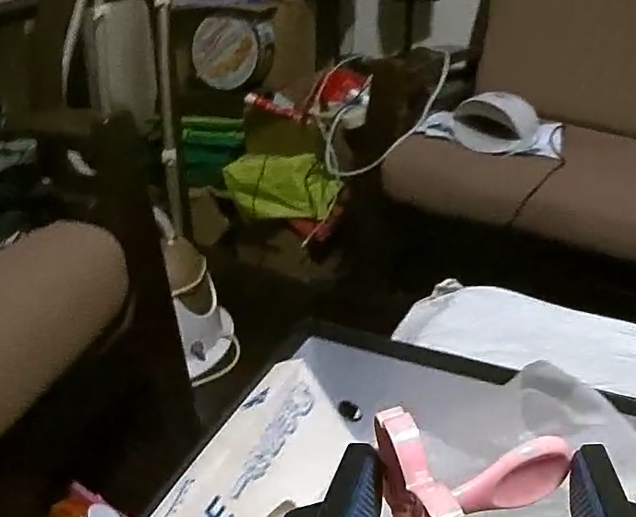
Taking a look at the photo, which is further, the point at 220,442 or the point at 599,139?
the point at 599,139

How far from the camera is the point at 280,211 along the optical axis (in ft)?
4.614

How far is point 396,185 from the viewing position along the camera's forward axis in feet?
3.857

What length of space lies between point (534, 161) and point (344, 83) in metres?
0.591

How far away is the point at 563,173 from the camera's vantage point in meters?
1.064

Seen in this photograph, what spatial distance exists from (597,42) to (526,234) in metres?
0.715

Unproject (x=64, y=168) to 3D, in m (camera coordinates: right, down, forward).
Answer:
(-0.409, -0.146, 0.835)

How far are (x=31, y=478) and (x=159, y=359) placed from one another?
31.4 centimetres

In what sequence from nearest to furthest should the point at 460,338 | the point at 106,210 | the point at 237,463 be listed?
the point at 237,463 → the point at 460,338 → the point at 106,210

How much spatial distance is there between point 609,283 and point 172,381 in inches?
33.96

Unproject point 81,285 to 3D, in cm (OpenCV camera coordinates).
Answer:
(-33.8, 3.0, 75.9)

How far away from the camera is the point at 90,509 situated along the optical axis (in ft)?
2.409

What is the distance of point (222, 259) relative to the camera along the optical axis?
5.359 feet

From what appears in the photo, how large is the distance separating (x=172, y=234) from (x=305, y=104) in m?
0.505

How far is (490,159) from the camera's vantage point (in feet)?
3.629

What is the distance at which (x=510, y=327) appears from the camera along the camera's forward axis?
588 mm

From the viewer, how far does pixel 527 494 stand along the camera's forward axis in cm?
12.2

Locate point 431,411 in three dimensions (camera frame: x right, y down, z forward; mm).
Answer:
(81, 112, 401)

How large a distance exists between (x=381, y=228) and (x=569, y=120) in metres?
0.637

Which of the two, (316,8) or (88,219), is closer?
(88,219)

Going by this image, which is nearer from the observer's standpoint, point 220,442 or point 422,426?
point 220,442

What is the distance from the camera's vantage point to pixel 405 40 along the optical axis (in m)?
1.762

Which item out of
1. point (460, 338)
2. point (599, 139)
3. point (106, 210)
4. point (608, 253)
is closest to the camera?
point (460, 338)
